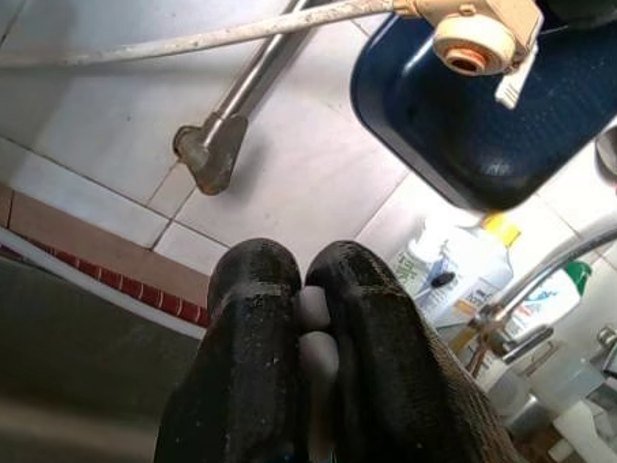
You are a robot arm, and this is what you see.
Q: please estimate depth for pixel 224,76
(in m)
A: 0.455 metres
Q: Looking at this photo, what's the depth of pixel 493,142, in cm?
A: 55.7 centimetres
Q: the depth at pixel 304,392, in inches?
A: 2.6 inches
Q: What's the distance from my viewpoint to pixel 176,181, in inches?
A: 19.2 inches
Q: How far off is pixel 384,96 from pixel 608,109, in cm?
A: 25.3 centimetres
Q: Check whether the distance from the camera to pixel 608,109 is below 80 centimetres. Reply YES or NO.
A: YES
